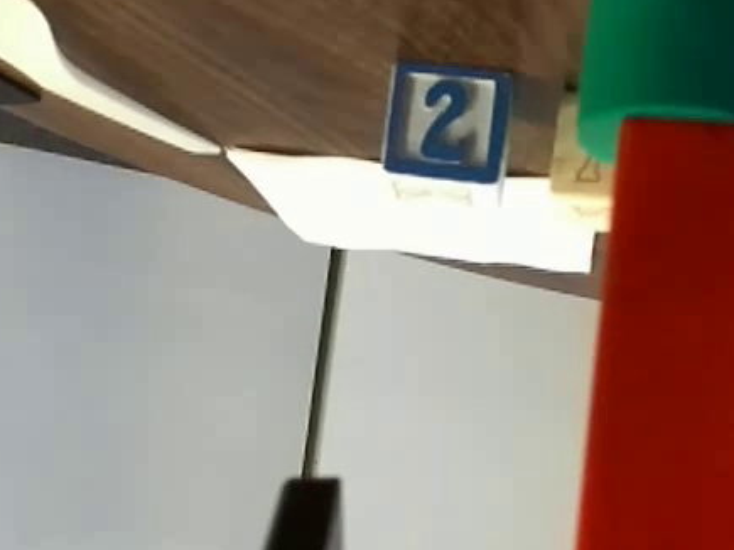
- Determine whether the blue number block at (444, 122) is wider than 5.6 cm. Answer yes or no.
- No.
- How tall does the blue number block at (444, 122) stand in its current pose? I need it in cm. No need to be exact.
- 3 cm.
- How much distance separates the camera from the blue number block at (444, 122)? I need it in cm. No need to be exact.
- 31 cm.
